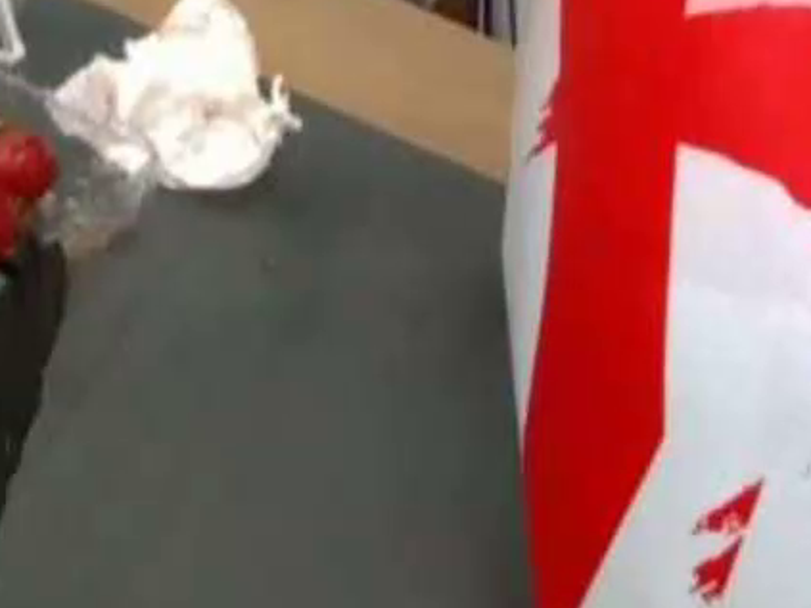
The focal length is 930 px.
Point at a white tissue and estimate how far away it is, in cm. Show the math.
Pixel: (179, 104)
Endpoints: (117, 161), (256, 59)
Size in pixels = √((256 - 117)² + (161 - 59)²) = 172 px
Physical size ≈ 7.8 cm
Distance from the camera = focal length · physical size / size in pixels = 930 · 7.8 / 172 = 42.2 cm
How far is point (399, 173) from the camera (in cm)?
52.1
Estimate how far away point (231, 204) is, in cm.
44.0
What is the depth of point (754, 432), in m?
0.20
